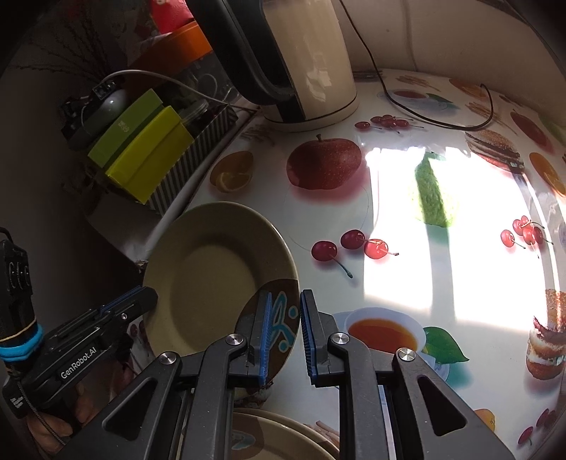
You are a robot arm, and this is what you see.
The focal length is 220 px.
how far away is pixel (334, 332) from the camera in this shot
Use m. Tell me briefly.

Maybe 0.085 m.

Report the depth value at pixel (227, 360). Use m. Tell me briefly.

I'd say 0.066 m.

Which sits further from the lens, pixel (191, 337) or pixel (328, 140)? Tell me briefly.

Pixel (328, 140) is farther.

Q: distance between pixel (298, 112) and pixel (191, 337) in m? Tell me briefly.

Somewhere around 0.264 m.

